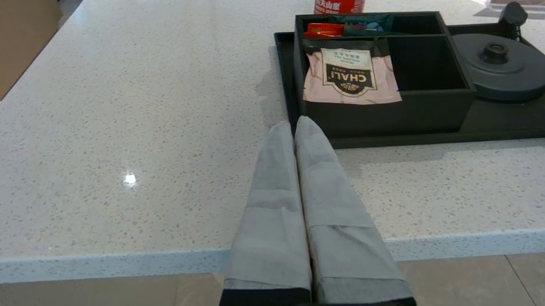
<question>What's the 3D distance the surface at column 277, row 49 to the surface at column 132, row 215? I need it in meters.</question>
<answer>0.298 meters or so.</answer>
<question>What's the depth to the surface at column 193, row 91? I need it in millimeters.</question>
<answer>It's about 445 millimeters away.</answer>
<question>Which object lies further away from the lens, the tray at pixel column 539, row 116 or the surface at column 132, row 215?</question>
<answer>I'd go with the tray at pixel column 539, row 116.</answer>
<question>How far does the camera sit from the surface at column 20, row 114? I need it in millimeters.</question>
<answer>Maybe 415 millimeters.</answer>
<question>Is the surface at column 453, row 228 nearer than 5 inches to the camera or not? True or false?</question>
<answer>False.</answer>
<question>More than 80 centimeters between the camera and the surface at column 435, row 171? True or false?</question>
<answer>False.</answer>
